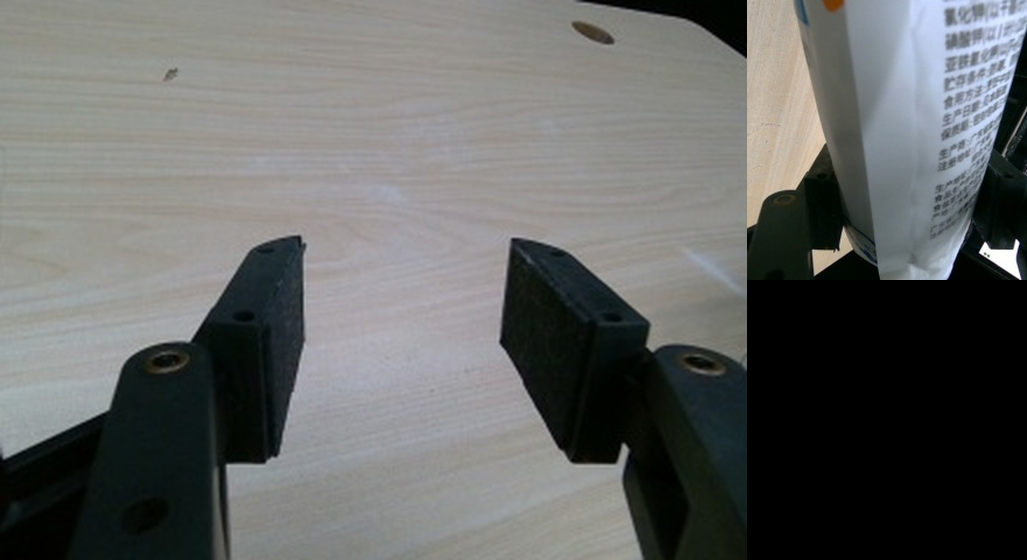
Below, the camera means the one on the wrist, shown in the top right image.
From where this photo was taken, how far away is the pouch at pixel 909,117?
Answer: Roughly 5.1 cm from the viewpoint.
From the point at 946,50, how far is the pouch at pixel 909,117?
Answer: Approximately 1.4 cm.
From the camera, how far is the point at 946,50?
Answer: Its depth is about 4.6 cm.
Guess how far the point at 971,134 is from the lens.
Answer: It's about 6.1 cm away.
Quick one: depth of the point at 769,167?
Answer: Estimated at 23.1 cm.
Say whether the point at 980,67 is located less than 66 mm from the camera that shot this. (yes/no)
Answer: yes
